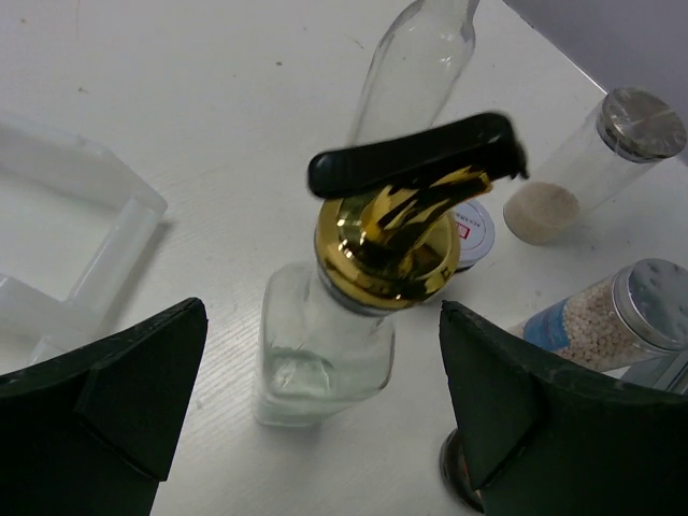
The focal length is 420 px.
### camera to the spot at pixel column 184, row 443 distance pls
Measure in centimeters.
Looks like 30.2 centimeters.

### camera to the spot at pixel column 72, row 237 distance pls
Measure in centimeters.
Looks like 34.9 centimeters.

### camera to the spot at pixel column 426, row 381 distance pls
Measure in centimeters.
Looks like 35.7 centimeters.

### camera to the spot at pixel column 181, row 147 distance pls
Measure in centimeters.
Looks like 40.8 centimeters.

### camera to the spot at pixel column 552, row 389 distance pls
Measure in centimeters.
Looks like 7.1 centimeters.

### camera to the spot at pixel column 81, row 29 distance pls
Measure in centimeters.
Looks like 44.6 centimeters.

